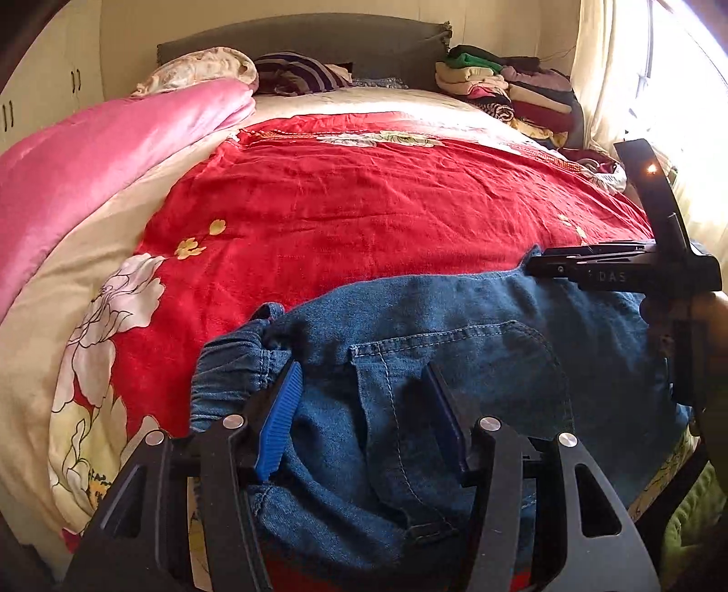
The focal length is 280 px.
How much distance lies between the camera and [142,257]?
190 millimetres

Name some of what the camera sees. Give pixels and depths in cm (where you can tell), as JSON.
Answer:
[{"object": "curtain", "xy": [601, 84]}, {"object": "red bedspread", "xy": [387, 205], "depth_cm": 23.8}, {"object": "grey headboard", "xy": [318, 36]}, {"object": "pink quilt", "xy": [91, 159]}, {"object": "blue denim pants", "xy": [455, 364], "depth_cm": 11.9}]

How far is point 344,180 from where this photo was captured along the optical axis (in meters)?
0.260

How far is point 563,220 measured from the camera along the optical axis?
0.907ft

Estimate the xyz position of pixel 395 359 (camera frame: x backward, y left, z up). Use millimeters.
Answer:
(-117, -14, -25)

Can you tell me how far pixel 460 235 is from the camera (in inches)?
8.75

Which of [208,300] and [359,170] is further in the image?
[359,170]

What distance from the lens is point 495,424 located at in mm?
71

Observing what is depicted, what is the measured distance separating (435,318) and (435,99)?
1426 millimetres

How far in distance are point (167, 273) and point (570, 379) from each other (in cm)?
26.3

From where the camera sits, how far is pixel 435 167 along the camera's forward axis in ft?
1.059

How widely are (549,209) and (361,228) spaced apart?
10.19 inches

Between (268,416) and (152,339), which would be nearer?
(268,416)

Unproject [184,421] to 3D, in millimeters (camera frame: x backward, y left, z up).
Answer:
(-103, 83, -56)

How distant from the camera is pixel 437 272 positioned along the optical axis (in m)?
0.187

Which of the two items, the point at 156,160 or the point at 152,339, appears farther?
the point at 156,160

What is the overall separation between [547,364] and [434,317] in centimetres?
6.9

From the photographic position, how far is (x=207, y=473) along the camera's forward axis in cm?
5.0
